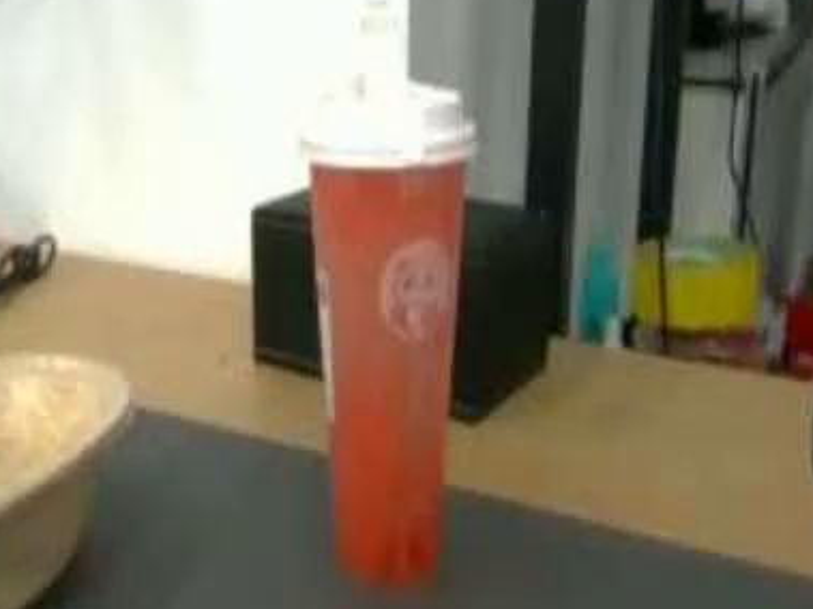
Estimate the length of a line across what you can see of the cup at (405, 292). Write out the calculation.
Physical span ≈ 7.0 cm
Opposite edges: (316, 285), (457, 297)
Apparent span = √((457 − 316)² + (297 − 285)²) = 142 px
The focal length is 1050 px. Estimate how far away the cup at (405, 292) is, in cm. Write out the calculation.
Depth = focal length × physical span / apparent span = 1050 × 7.0 / 142 = 51.8 cm
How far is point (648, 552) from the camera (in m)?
0.575
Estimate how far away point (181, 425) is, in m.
0.737
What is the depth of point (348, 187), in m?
0.491
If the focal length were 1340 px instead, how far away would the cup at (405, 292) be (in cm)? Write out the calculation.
Depth = focal length × physical span / apparent span = 1340 × 7.0 / 142 = 66.1 cm
